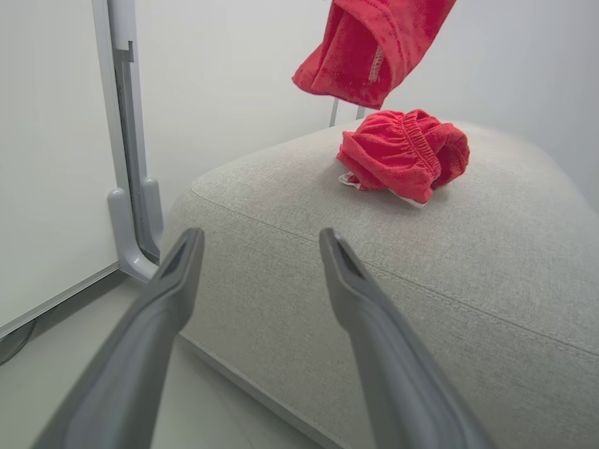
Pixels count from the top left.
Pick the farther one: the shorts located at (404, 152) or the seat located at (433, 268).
the shorts
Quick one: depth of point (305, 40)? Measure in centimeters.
100.7 cm
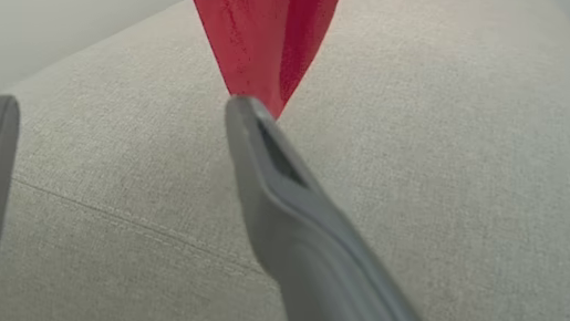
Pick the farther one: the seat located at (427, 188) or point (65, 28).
point (65, 28)
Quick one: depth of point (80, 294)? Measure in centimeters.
35.8 cm
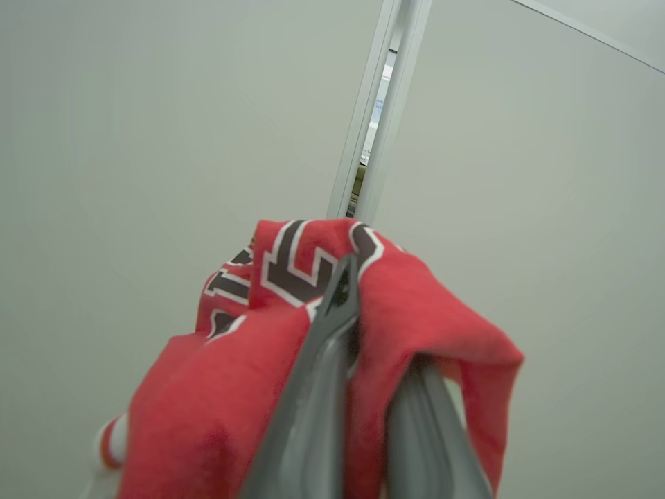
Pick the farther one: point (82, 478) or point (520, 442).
point (520, 442)
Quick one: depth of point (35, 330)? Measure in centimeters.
51.0 cm
